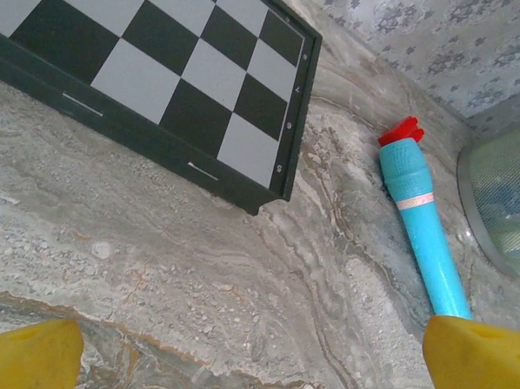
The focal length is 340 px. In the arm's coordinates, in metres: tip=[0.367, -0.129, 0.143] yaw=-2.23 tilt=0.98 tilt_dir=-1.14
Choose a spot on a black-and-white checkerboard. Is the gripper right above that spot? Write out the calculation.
Black-and-white checkerboard: pixel (205, 69)
Spot straight below the gripper: (123, 340)
Offset right in the image ≈ 0.018 m
Offset up in the image ≈ 0.167 m
Image right, in the arm's axes = (cos(yaw), sin(yaw)) = (cos(-2.23), sin(-2.23)) = (-0.612, -0.790)
Image up, in the arm's axes = (-sin(yaw), cos(yaw)) = (0.790, -0.612)
Move = offset right × image right + offset up × image up = 0.018 × (-0.612, -0.790) + 0.167 × (0.790, -0.612) = (0.121, -0.116) m
Target = tip + move = (0.367, -0.129) + (0.121, -0.116) = (0.488, -0.245) m
Length of the move = √(0.121² + (-0.116)²) = 0.168 m
Lined up (within 0.02 m)? 0.168 ≥ 0.02, so no
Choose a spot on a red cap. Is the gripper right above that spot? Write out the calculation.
Red cap: pixel (407, 129)
Spot straight below the gripper: (123, 340)
Offset right in the image ≈ 0.284 m
Offset up in the image ≈ 0.230 m
Image right, in the arm's axes = (cos(yaw), sin(yaw)) = (cos(-2.23), sin(-2.23)) = (-0.612, -0.790)
Image up, in the arm's axes = (-sin(yaw), cos(yaw)) = (0.790, -0.612)
Move = offset right × image right + offset up × image up = 0.284 × (-0.612, -0.790) + 0.230 × (0.790, -0.612) = (0.008, -0.365) m
Target = tip + move = (0.367, -0.129) + (0.008, -0.365) = (0.375, -0.494) m
Length of the move = √(0.008² + (-0.365)²) = 0.365 m
Lined up (within 0.02 m)? 0.365 ≥ 0.02, so no
